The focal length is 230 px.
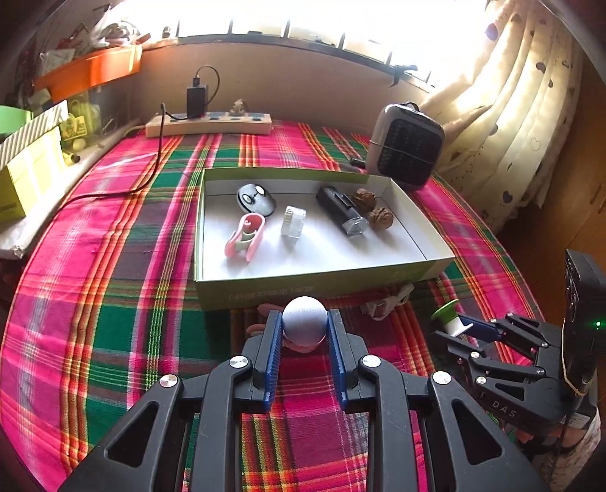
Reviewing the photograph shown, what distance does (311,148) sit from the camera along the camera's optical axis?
39.4cm

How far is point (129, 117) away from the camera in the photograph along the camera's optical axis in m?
0.40

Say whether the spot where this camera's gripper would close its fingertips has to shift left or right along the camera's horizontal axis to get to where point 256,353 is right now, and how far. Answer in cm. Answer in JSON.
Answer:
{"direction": "left", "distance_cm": 1.8}

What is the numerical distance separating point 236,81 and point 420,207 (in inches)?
19.88

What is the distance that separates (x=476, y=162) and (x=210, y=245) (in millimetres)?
846

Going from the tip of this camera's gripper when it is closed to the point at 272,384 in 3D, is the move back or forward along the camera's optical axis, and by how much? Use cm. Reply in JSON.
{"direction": "back", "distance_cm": 5.4}

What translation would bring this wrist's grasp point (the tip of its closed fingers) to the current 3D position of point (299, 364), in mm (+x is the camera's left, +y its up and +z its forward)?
(2, -38, 16)

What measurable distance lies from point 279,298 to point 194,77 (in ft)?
1.45

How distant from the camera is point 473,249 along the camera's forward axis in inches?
11.71

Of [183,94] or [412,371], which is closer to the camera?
[412,371]

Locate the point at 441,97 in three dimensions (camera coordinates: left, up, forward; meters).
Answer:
(-0.364, 0.423, 0.427)

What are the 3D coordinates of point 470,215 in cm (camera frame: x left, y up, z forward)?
(-34.6, 8.7, 38.6)

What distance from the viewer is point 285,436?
0.11m

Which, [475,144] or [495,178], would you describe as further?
[495,178]

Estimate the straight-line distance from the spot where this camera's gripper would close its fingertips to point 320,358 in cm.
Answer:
4.3

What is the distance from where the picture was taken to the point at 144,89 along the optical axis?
1.220 feet

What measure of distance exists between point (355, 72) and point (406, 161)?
345 mm

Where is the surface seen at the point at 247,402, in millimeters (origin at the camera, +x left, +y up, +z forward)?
(18, -48, 65)

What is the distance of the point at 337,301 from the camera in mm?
187

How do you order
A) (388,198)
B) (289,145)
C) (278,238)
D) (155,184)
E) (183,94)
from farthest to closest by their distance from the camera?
(183,94) > (289,145) > (388,198) > (155,184) > (278,238)

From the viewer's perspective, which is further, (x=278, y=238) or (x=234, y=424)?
(x=278, y=238)

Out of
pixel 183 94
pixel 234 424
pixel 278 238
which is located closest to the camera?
pixel 234 424

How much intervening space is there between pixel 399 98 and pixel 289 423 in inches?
28.20

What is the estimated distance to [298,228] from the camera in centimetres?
20.6

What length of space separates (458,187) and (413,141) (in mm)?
525

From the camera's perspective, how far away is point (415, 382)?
69mm

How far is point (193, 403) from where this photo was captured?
6.3 centimetres
